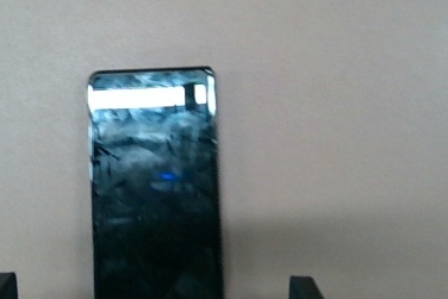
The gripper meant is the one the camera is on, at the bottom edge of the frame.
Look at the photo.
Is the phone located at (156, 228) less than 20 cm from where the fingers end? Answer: Yep.
